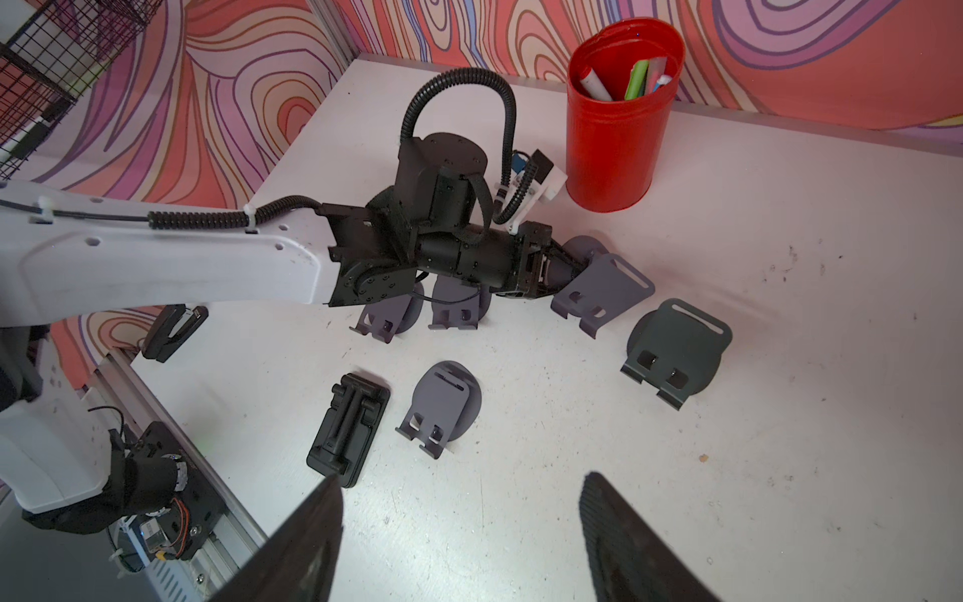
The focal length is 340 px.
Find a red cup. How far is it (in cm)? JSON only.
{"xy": [617, 130], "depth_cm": 33.3}
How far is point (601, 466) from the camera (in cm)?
34.0
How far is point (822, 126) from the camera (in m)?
0.405
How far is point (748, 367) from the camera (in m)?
0.336
